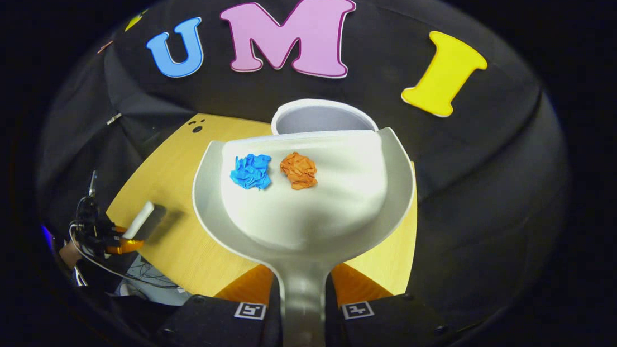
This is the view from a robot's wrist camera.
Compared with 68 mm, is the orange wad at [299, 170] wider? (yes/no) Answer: no
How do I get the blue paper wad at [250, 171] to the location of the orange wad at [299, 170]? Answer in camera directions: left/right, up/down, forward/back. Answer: right by 46 mm; up by 1 mm; back by 3 mm
